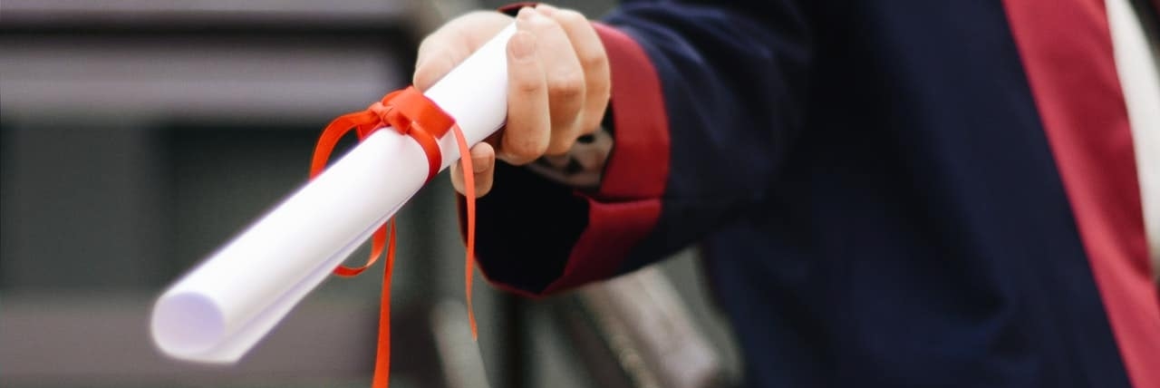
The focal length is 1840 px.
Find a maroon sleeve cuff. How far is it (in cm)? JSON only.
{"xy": [623, 168], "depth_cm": 114.5}
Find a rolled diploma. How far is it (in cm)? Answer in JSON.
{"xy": [322, 224], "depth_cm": 85.5}
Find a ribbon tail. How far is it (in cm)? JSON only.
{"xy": [470, 223], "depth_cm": 90.3}
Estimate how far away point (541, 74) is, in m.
0.99
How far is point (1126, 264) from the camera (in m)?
1.30
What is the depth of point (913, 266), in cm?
130.8
